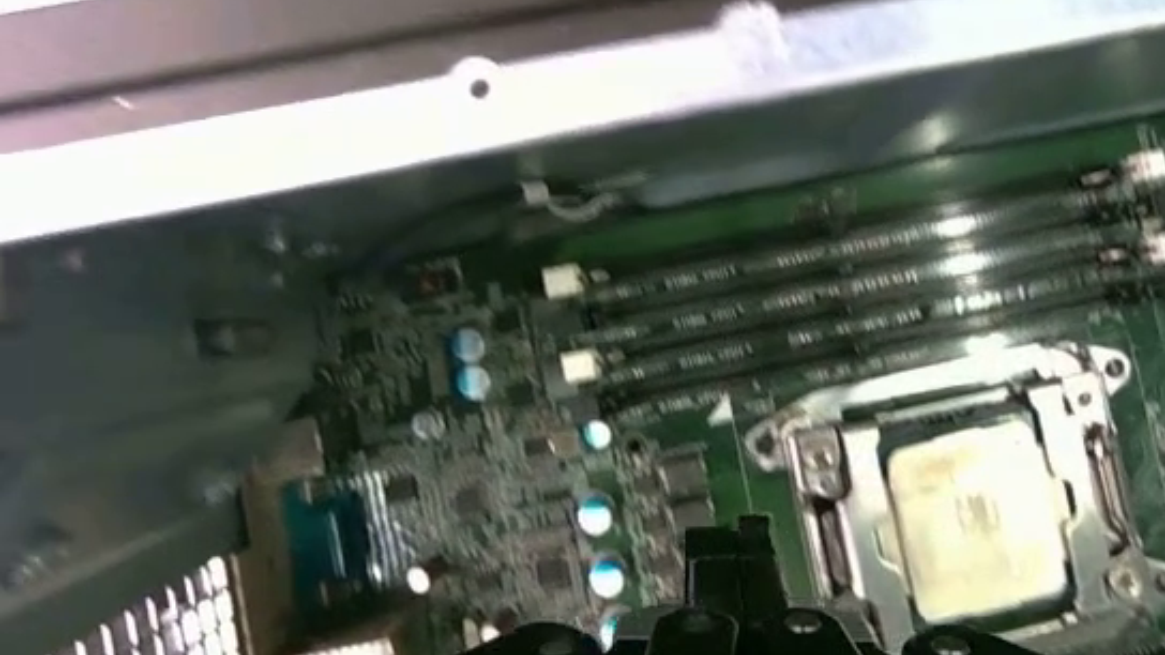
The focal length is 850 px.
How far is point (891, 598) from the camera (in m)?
0.207
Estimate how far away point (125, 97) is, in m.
0.069
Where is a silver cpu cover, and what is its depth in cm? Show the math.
Pixel: (958, 484)
Opposite edges: (808, 553), (1123, 480)
Size in the image = √((1123 - 808)² + (553 - 480)²) = 323 px
Physical size ≈ 8.2 cm
Distance from the camera = focal length · physical size / size in the image = 850 · 8.2 / 323 = 21.6 cm
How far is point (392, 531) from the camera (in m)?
0.209
